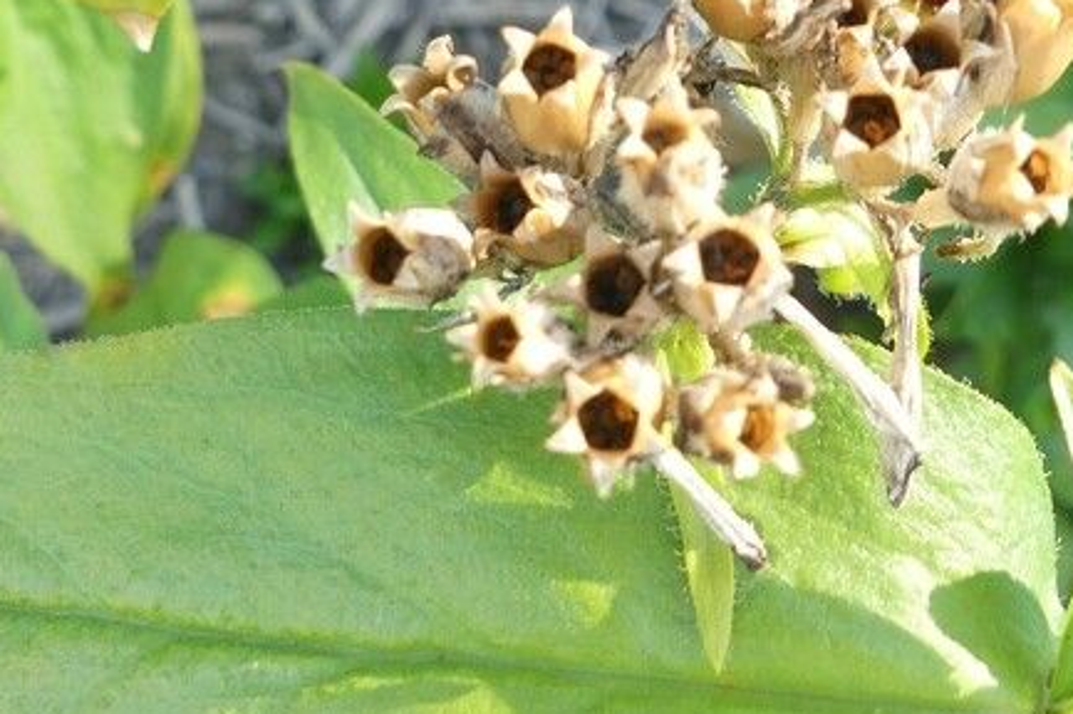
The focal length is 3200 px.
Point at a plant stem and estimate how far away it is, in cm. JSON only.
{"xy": [866, 395], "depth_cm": 25.3}
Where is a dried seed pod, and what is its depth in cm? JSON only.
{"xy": [670, 162], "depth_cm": 24.6}
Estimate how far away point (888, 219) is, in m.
0.264
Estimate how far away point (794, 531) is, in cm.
27.4
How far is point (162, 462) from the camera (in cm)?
26.6
